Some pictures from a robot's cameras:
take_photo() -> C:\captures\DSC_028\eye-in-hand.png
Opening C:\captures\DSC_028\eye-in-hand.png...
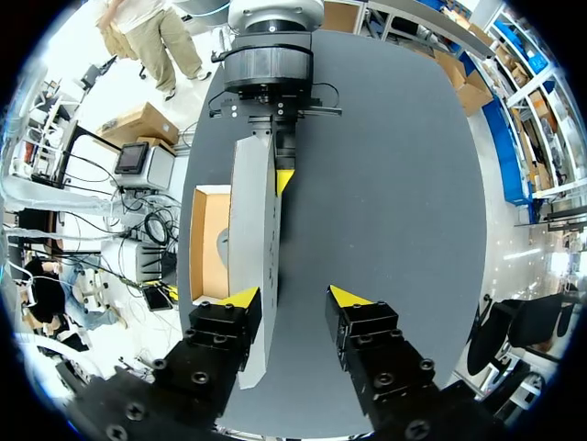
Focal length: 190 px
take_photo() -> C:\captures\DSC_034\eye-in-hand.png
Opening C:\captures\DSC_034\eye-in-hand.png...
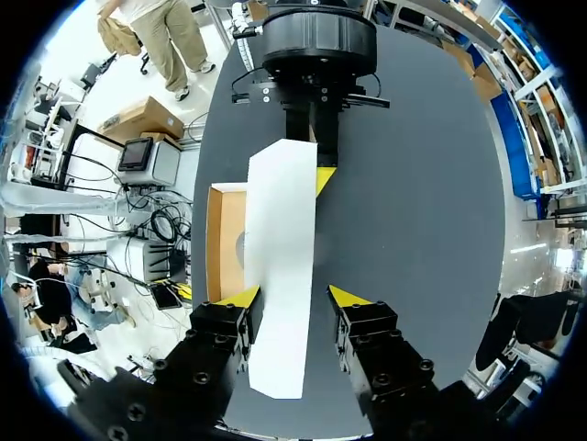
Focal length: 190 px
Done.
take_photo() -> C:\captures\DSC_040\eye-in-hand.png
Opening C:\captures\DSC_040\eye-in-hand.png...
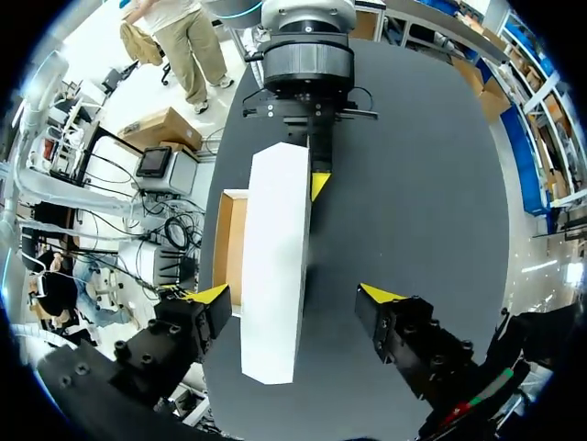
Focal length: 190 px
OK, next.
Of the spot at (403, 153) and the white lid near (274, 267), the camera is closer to the white lid near (274, 267).
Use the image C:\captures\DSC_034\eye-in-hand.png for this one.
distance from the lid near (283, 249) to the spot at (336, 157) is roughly 10.5 centimetres
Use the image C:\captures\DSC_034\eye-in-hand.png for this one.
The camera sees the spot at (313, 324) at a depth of 27.8 centimetres.
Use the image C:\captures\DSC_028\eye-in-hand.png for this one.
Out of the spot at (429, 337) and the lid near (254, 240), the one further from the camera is the spot at (429, 337).
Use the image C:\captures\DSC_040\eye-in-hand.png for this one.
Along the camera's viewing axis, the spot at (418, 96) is 31.9 centimetres out.
